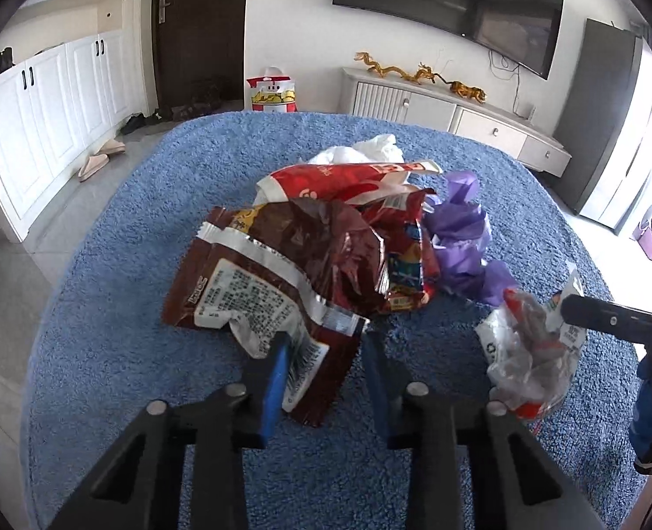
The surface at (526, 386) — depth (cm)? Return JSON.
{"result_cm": 9.3}
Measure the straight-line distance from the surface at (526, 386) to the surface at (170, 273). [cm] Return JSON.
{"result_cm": 21.8}
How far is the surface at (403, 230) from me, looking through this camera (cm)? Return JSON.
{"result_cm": 12.6}
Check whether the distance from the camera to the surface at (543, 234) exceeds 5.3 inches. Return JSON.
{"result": true}
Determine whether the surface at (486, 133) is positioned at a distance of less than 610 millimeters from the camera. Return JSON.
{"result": false}
